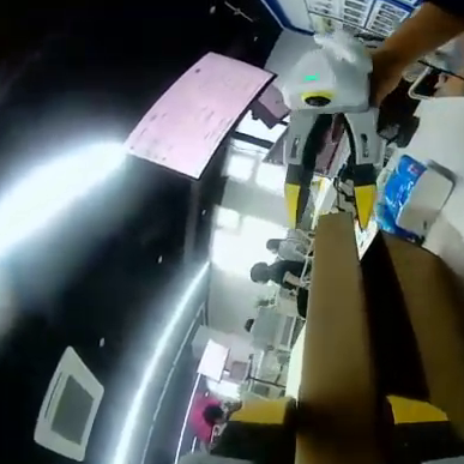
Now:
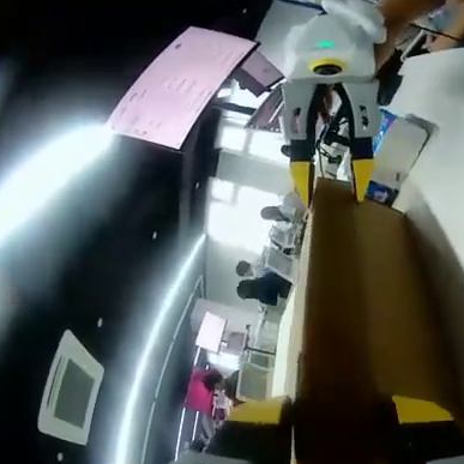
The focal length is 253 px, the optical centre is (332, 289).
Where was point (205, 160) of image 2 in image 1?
[212, 187]
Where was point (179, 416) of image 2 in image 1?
[176, 441]
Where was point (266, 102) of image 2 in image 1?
[283, 136]
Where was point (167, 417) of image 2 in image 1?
[164, 442]
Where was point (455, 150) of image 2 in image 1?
out of view
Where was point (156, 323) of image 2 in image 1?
[157, 347]
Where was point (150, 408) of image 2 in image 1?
[148, 431]
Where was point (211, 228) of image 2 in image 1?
[215, 256]
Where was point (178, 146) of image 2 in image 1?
[195, 174]
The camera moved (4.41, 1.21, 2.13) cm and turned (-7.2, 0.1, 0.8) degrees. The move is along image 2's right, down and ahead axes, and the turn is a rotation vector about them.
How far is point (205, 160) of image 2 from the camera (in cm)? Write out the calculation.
In image 1: (212, 187)
Lens distortion: too large to triangulate
Depth by eye ≈ 346.7 cm
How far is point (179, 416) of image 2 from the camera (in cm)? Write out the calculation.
In image 1: (176, 441)
Lens distortion: too large to triangulate
Depth by eye ≈ 365.6 cm
